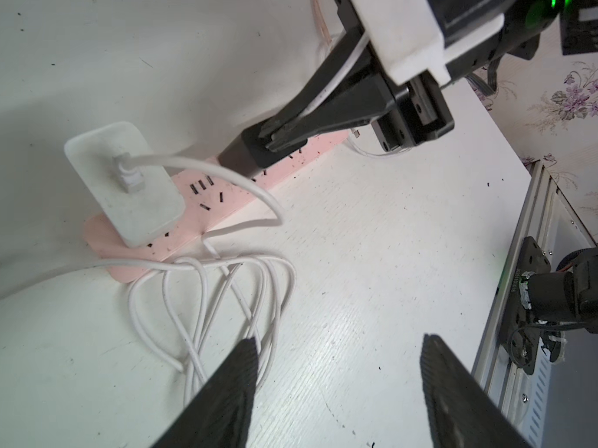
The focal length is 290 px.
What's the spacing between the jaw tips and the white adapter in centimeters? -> 12.5 cm.
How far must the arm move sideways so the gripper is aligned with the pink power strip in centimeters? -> Left 9.8 cm.
